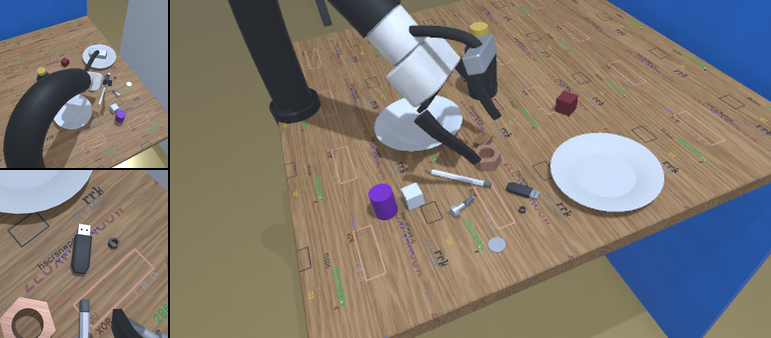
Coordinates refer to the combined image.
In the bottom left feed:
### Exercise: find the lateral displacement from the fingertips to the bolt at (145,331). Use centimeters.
right 9.2 centimeters

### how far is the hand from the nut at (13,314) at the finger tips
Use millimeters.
approx. 36 millimeters

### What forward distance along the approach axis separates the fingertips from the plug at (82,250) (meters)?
approx. 0.075 meters

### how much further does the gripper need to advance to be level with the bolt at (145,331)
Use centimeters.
approx. 3.0 centimeters

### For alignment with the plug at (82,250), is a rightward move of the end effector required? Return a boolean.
true

